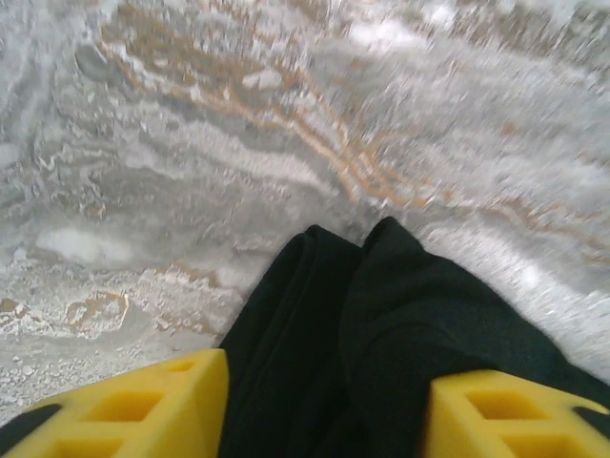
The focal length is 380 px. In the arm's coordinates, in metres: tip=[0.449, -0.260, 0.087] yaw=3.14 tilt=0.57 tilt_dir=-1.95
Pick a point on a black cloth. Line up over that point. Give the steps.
Black cloth: pixel (306, 393)
Where the gripper would land: (283, 330)
Offset right in the image ~ 0.010 m
Offset up in the image ~ -0.025 m
Image right, in the arm's axes = (cos(yaw), sin(yaw)) = (cos(3.14), sin(3.14)) = (-1.000, 0.002)
Image up, in the arm's axes = (-sin(yaw), cos(yaw)) = (-0.002, -1.000)
Move = offset right * image right + offset up * image up = 0.010 * (-1.000, 0.002) + (-0.025) * (-0.002, -1.000) = (-0.010, 0.025) m
Goal = tip + move = (0.449, -0.260) + (-0.010, 0.025) = (0.439, -0.235) m
Distance to move = sqrt((-0.010)**2 + 0.025**2) = 0.027 m
Lined up to begin with (within 0.02 m)? 0.027 >= 0.02, so no
